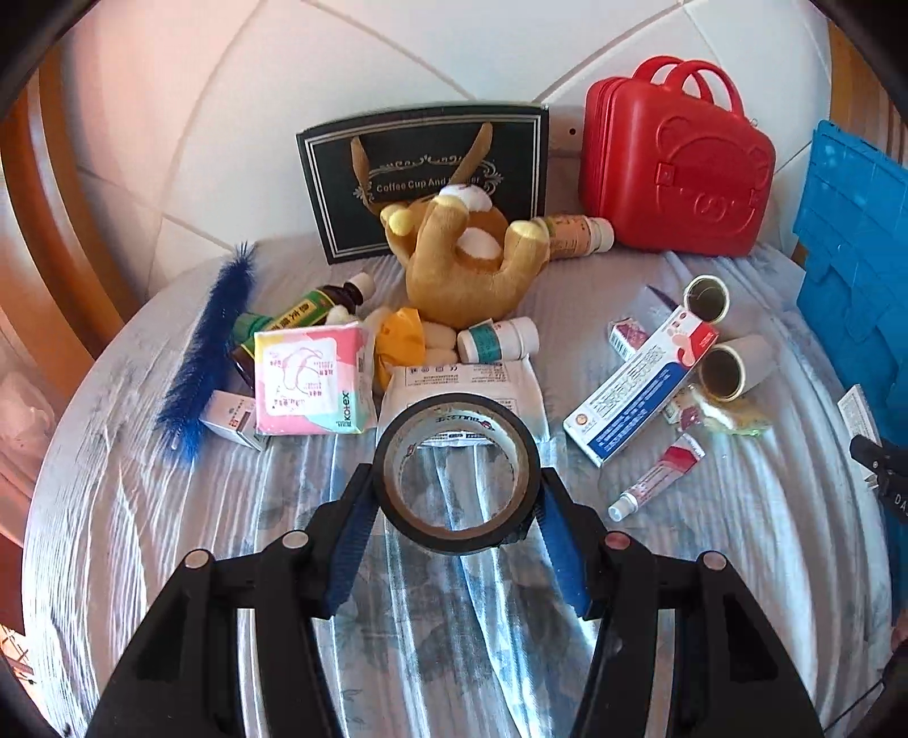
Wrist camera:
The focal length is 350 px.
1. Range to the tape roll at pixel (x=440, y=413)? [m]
0.120 metres
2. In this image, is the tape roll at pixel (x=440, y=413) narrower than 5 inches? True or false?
true
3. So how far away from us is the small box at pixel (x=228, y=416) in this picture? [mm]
228 millimetres
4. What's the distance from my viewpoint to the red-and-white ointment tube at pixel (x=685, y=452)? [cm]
21.3 centimetres
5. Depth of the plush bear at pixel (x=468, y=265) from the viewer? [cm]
25.0 centimetres
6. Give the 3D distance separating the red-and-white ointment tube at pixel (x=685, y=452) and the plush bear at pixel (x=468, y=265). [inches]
8.5 inches
